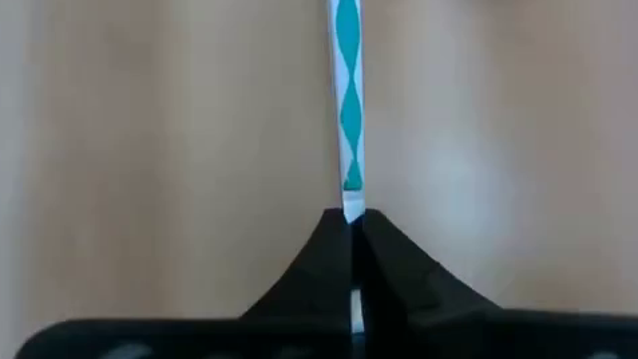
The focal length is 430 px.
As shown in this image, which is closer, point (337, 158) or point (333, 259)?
point (333, 259)

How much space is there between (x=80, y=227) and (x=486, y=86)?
0.124 m

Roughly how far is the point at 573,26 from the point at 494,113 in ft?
0.114

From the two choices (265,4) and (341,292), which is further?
(265,4)

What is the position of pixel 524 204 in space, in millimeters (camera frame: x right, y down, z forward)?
(55, 6, 117)

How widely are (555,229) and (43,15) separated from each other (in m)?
0.167

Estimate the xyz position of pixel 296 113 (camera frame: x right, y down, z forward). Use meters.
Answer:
(-0.007, -0.019, 0.125)

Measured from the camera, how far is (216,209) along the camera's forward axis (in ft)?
0.403

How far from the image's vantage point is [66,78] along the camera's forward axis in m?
0.131

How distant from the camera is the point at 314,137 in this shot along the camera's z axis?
12.3 centimetres

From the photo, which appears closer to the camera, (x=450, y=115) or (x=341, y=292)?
(x=341, y=292)

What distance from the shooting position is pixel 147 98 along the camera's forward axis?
0.422 ft

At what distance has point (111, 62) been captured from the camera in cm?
13.1

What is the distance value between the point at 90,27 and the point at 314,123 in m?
0.079

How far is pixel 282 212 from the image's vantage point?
0.398ft

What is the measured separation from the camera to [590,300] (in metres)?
0.113

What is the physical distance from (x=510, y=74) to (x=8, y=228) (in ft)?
0.503

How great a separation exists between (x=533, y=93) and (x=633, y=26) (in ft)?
0.114

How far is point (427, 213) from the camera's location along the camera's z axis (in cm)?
11.9

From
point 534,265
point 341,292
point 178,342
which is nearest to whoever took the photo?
point 178,342

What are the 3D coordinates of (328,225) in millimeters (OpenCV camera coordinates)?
(2, 10, 96)

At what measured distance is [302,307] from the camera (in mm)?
62

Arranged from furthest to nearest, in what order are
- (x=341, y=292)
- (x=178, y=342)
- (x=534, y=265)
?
(x=534, y=265) → (x=341, y=292) → (x=178, y=342)
